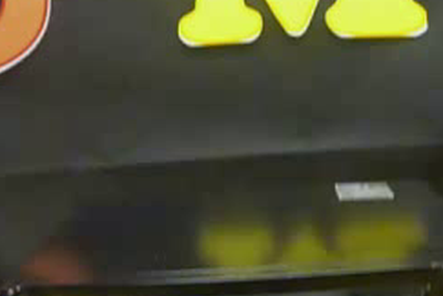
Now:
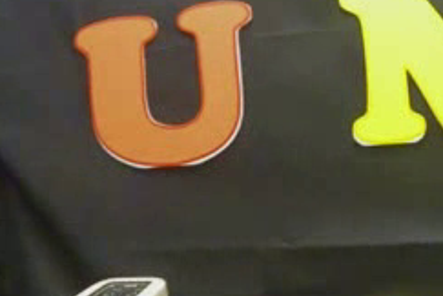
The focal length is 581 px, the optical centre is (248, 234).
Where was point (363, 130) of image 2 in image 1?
[190, 29]
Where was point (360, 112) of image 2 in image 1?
[187, 9]
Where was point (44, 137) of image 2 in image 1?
out of view
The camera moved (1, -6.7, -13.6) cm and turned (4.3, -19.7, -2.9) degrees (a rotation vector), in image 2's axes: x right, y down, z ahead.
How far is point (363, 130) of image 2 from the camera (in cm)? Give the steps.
Match in image 1: (190, 29)
Lens distortion: too large to triangulate
Estimated depth ~ 88.3 cm
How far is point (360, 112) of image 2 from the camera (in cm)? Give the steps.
Match in image 1: (187, 9)
Lens distortion: too large to triangulate
Estimated depth ~ 87.9 cm
